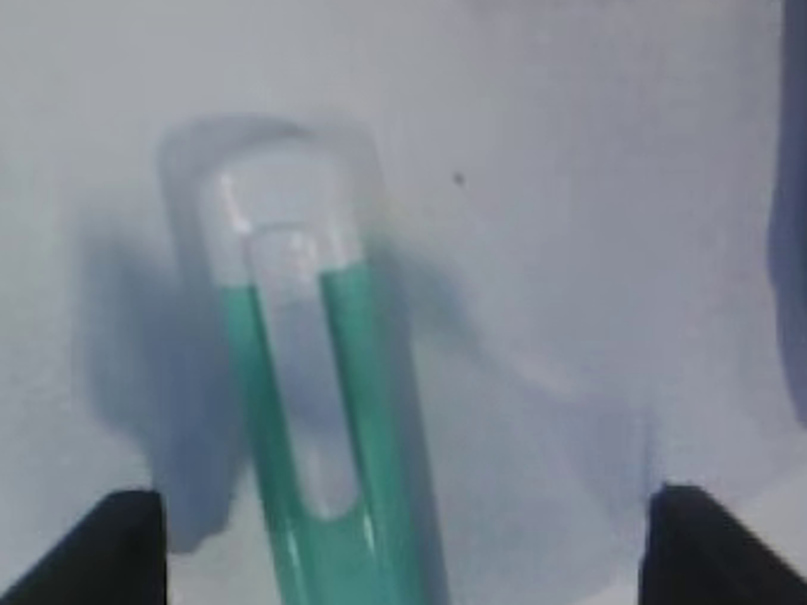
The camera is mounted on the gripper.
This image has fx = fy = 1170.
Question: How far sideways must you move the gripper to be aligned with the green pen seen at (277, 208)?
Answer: 1.3cm left

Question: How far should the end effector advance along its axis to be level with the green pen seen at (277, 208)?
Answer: 1.2cm

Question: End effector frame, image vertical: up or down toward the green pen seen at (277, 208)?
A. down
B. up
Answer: B.

